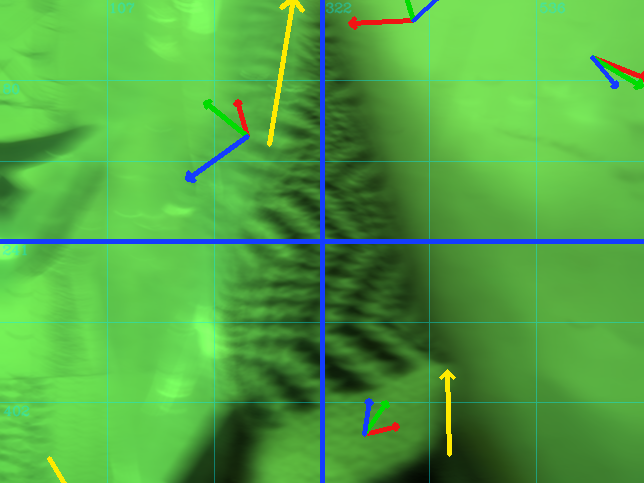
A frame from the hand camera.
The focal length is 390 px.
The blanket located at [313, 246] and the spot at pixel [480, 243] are 39 mm apart.
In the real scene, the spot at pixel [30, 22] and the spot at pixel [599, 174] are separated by 606 mm, point to point.
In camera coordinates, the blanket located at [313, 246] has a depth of 97 mm.
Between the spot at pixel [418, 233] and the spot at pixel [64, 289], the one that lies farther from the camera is the spot at pixel [64, 289].
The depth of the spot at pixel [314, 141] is 122 mm.
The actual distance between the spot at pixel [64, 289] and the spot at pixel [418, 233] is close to 589 mm.
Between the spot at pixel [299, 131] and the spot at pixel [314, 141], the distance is 8 mm.
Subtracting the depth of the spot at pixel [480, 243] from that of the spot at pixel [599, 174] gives -28 mm.
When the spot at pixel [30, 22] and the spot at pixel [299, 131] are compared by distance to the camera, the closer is the spot at pixel [299, 131].
